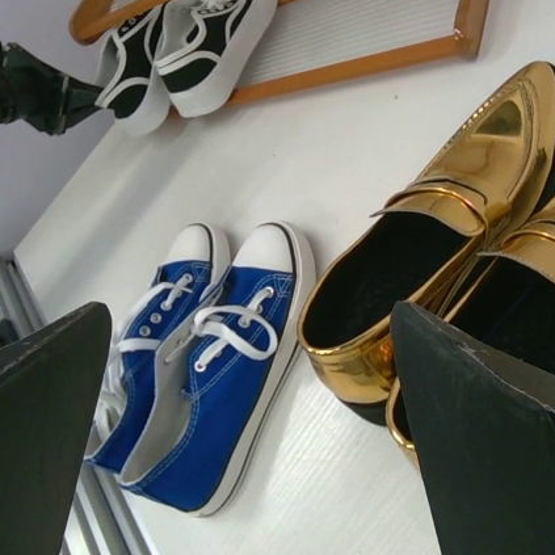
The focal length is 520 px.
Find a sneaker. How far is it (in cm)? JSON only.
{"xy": [219, 378], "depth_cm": 40.5}
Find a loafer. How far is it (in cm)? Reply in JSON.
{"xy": [493, 173], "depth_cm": 34.5}
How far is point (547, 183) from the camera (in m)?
0.357
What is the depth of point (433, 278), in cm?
30.3
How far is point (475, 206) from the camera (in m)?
0.321
